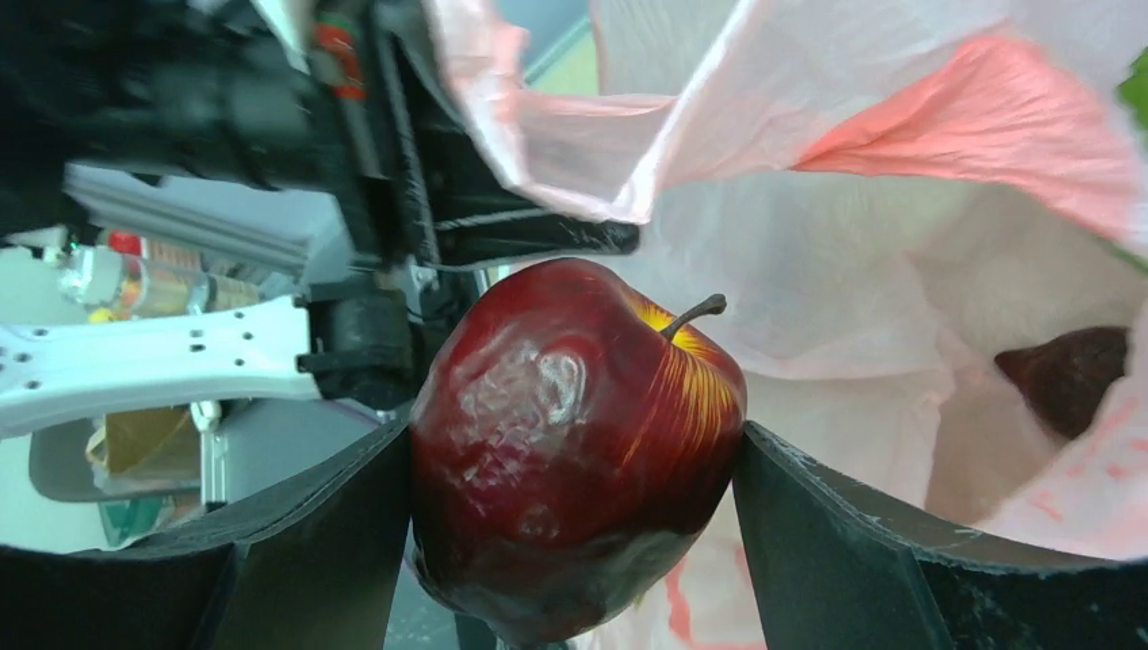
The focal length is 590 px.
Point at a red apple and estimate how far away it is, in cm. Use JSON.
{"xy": [580, 409], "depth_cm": 10.6}
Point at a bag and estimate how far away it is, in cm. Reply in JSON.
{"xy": [867, 156], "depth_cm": 13.5}
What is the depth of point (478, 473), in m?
0.112
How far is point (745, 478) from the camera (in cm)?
13.1
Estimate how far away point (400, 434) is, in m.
0.126
